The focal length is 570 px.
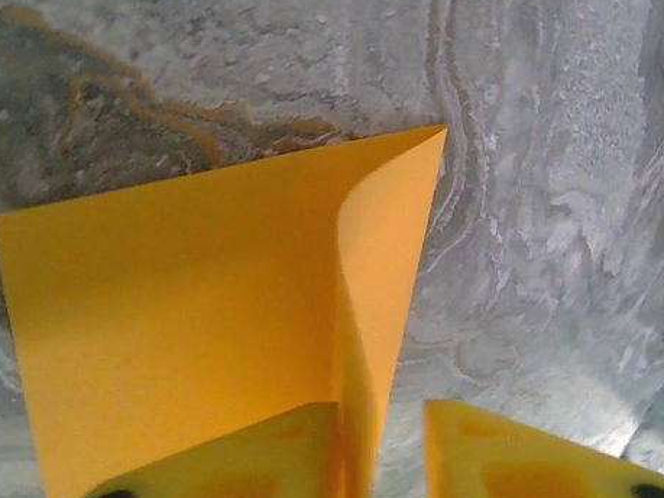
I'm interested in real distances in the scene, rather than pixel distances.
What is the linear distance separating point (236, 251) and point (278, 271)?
0.011 m

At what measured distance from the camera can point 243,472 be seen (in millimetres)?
73

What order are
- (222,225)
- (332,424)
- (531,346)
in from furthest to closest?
(531,346), (222,225), (332,424)

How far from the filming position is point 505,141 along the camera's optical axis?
0.158 metres

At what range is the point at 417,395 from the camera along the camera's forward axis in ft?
0.661

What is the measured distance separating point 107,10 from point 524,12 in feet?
0.332

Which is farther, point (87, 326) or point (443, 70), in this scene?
point (443, 70)

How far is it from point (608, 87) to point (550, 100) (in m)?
0.036

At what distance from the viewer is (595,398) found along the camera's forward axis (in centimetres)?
39.6

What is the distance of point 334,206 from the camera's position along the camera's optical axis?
11.9 cm

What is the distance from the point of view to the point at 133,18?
0.264 ft

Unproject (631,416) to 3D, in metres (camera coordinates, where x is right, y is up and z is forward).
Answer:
(0.292, -0.164, 0.542)

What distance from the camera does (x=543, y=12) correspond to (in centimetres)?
14.0

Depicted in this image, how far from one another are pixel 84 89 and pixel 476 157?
0.339 ft

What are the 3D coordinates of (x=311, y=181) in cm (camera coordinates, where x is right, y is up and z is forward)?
(-0.4, 1.3, 11.3)

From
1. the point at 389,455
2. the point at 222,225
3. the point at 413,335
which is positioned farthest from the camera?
the point at 389,455

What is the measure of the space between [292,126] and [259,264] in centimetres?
2.7

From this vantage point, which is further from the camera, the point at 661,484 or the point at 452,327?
the point at 452,327

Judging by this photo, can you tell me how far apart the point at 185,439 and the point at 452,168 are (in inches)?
3.57

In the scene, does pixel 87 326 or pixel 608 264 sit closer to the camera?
pixel 87 326

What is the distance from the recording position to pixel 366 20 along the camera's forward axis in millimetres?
106

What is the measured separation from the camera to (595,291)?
28.1 centimetres

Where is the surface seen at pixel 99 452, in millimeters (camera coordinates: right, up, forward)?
(-44, -39, 113)
